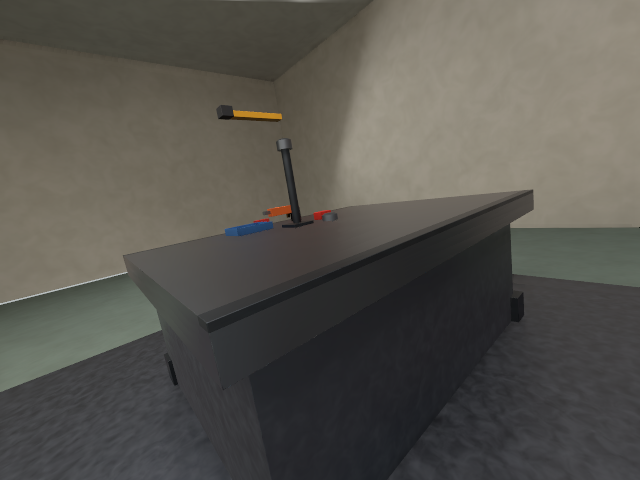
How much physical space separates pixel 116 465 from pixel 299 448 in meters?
1.010

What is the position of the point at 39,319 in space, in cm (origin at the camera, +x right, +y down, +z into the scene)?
(-364.4, 103.3, 355.1)

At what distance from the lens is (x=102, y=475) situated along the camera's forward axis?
109.9cm

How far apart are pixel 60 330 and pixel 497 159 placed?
6306 mm

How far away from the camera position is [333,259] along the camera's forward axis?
69.4cm

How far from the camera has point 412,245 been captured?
79.1cm

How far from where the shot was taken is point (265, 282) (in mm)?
588

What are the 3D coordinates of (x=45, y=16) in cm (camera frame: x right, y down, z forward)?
(-449.5, -366.0, 447.6)

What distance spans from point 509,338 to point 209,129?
7.655 meters

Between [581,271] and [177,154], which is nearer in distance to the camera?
[581,271]

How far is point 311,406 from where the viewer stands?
2.278ft

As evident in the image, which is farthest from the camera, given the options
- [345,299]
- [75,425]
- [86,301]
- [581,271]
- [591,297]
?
[86,301]

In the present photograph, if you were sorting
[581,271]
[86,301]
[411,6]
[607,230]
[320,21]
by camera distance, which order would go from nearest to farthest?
[581,271]
[607,230]
[86,301]
[411,6]
[320,21]

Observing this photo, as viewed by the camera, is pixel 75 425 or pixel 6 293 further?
pixel 6 293

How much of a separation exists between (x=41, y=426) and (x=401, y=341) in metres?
1.925

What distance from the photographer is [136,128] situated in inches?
240.86

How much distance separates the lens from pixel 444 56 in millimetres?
4627

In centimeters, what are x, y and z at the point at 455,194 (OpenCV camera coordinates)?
(247.9, -83.2, 500.0)

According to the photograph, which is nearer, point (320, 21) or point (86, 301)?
point (86, 301)

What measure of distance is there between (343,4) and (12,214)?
7.323 meters

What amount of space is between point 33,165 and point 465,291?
7337 mm

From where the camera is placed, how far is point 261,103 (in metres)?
8.055

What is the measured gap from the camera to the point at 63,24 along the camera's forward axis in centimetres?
470.7
